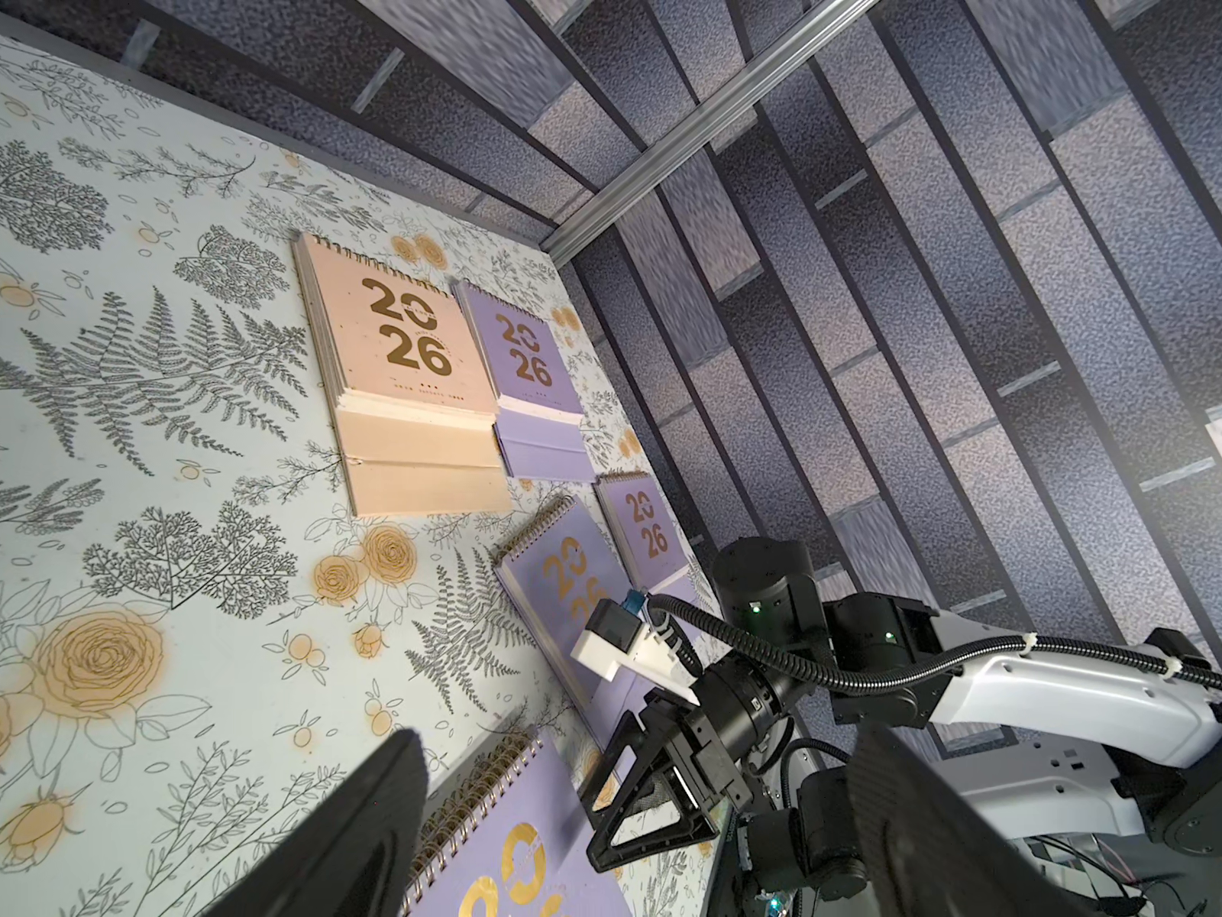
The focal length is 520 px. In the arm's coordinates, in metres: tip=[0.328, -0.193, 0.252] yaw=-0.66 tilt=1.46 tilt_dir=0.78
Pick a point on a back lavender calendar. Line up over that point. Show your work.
Back lavender calendar: pixel (561, 571)
Going straight down, the gripper lands: below the image
Offset right in the image: about 0.168 m
Offset up in the image: about 0.278 m
Image right, in the arm's axes = (cos(yaw), sin(yaw)) = (cos(-0.66), sin(-0.66)) = (0.790, -0.613)
Image up, in the arm's axes = (-sin(yaw), cos(yaw)) = (0.613, 0.790)
Move = offset right * image right + offset up * image up = 0.168 * (0.790, -0.613) + 0.278 * (0.613, 0.790) = (0.303, 0.117) m
Target = tip + move = (0.328, -0.193) + (0.303, 0.117) = (0.631, -0.076) m
Distance to move = sqrt(0.303^2 + 0.117^2) = 0.325 m
Lined up to begin with (within 0.02 m)? 0.325 >= 0.02, so no
